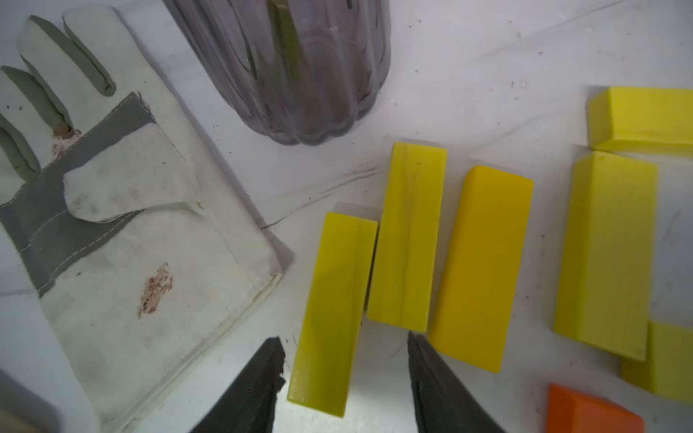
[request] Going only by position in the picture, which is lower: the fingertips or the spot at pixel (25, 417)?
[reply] In the picture, the spot at pixel (25, 417) appears lower than the fingertips.
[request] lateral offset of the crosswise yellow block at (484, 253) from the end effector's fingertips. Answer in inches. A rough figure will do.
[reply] Something like 3 in right.
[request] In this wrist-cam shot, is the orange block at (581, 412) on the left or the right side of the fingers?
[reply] Right, no doubt.
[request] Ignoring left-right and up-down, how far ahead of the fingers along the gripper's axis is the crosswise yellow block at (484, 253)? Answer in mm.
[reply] 40 mm forward.
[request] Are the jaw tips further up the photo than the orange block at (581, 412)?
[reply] Yes.
